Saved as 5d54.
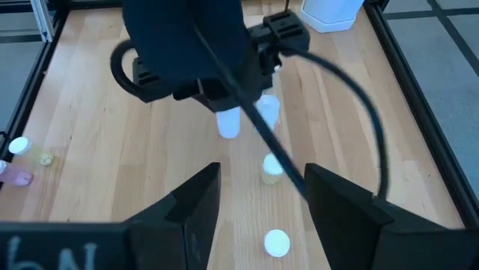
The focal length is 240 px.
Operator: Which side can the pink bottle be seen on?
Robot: Left.
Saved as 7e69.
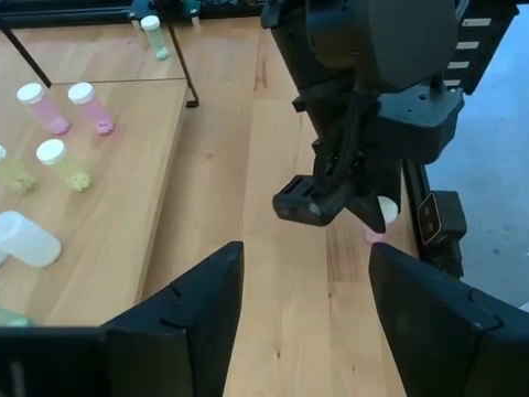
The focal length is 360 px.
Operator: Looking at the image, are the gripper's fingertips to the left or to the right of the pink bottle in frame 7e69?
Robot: Right.
